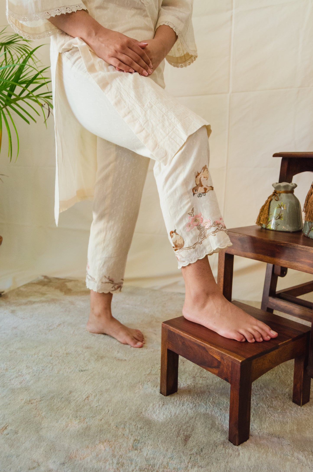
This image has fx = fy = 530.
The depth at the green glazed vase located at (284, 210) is 1.41 m.
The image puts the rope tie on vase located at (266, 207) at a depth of 1.45 m.
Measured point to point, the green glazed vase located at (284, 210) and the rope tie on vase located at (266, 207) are 0.06 m apart.
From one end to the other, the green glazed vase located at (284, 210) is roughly 0.13 m.
